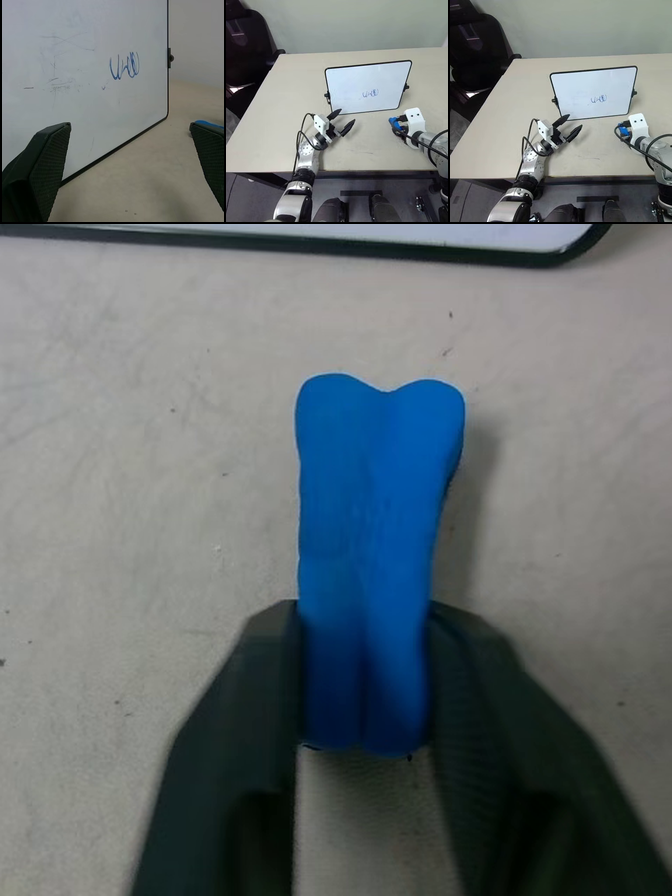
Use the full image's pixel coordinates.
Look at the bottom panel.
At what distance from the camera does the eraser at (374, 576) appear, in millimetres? 92
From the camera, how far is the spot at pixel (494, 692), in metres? 0.072
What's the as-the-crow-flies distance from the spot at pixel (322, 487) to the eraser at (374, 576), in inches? 0.7
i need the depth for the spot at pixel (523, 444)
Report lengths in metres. 0.128
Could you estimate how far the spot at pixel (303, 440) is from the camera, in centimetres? 10.3
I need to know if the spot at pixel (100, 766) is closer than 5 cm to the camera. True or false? false
